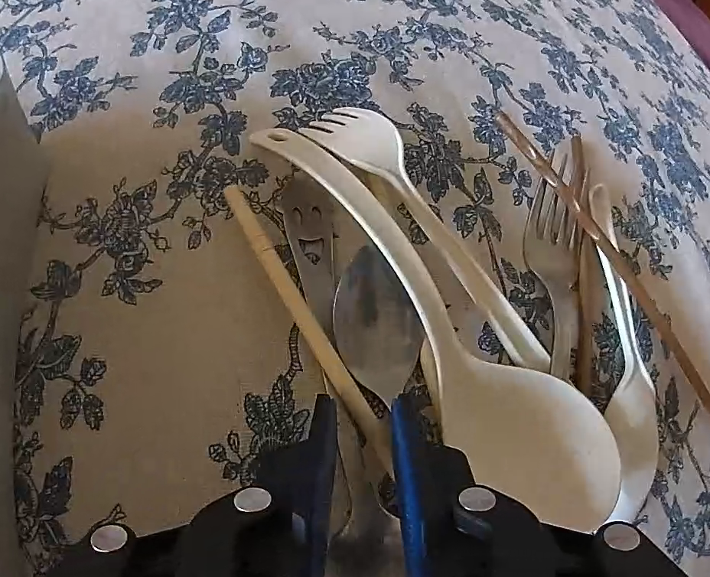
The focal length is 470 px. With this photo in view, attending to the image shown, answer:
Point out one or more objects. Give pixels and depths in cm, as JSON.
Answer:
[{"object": "floral-clothed counter", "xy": [290, 2], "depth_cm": 21.7}]

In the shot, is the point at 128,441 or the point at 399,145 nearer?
the point at 128,441

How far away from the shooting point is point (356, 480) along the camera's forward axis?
0.128 metres

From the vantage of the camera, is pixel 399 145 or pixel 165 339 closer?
pixel 165 339

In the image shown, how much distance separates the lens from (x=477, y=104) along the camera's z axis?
21.1 centimetres

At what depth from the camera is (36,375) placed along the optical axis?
11.8 centimetres

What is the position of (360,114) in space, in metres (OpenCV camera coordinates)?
(0.002, -0.063, 0.163)

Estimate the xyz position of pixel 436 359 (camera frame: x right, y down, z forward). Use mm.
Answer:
(24, 21, 137)

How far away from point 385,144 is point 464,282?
0.054 m

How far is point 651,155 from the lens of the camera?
0.774ft

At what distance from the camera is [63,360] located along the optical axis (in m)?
0.122

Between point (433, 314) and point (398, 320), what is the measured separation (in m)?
0.012

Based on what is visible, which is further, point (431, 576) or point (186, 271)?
point (186, 271)

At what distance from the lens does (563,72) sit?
0.820ft

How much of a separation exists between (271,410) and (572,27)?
334 mm

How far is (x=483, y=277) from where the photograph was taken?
0.156 m

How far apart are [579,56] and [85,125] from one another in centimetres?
29.7

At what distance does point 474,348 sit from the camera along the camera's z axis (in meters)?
0.155
